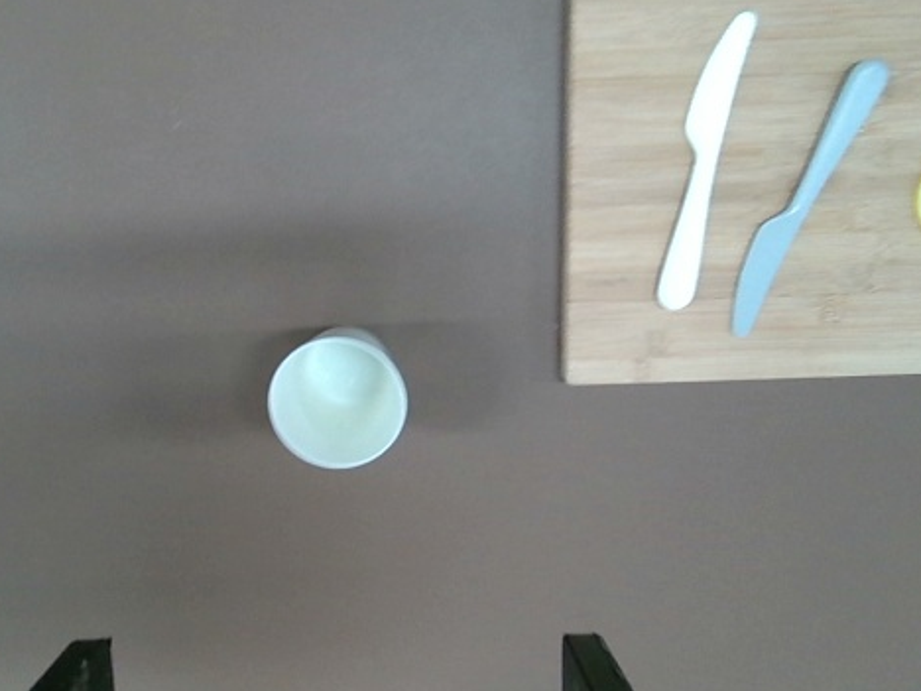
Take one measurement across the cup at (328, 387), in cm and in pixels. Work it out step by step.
Real size ≈ 8.0 cm
Edge pixels: (302, 344), (371, 459)
Size in the image = √((371 - 302)² + (459 - 344)²) = 134 px
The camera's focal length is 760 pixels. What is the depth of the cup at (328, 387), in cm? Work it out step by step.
Distance from the camera = focal length × real size / size in the image = 760 × 8.0 / 134 = 45.4 cm
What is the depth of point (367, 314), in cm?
49.6
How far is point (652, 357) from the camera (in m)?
0.490
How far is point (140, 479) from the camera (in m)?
0.524
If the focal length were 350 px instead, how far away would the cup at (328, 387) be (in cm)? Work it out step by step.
Distance from the camera = focal length × real size / size in the image = 350 × 8.0 / 134 = 20.9 cm
